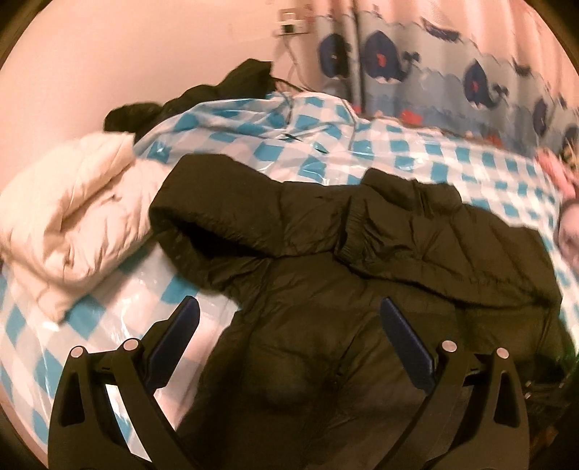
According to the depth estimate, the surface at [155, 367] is 60 mm from the camera.
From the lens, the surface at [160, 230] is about 221 mm away.
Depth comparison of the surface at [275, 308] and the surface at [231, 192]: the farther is the surface at [231, 192].
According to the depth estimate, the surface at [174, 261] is 238 mm from the camera.
